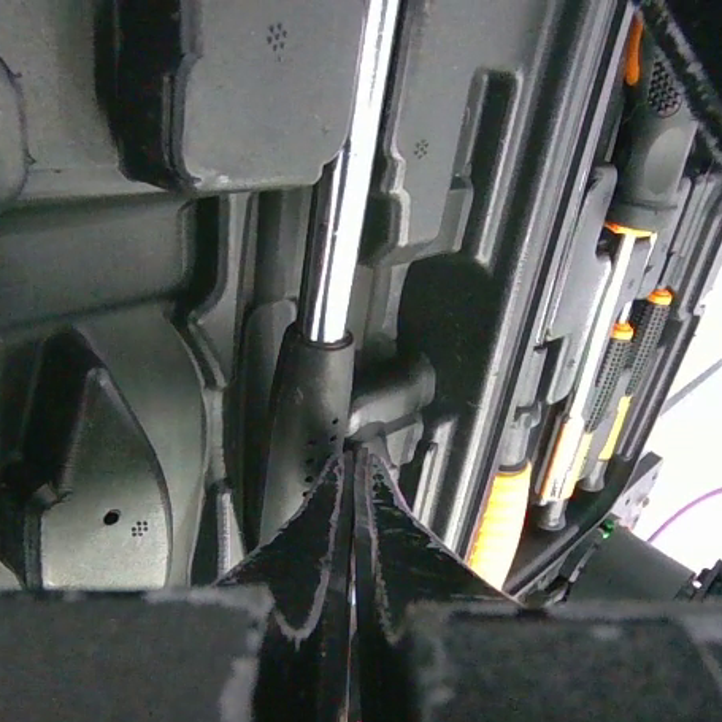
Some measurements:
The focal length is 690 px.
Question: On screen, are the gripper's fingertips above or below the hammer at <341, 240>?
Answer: Below.

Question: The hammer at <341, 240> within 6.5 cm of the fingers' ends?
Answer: Yes.

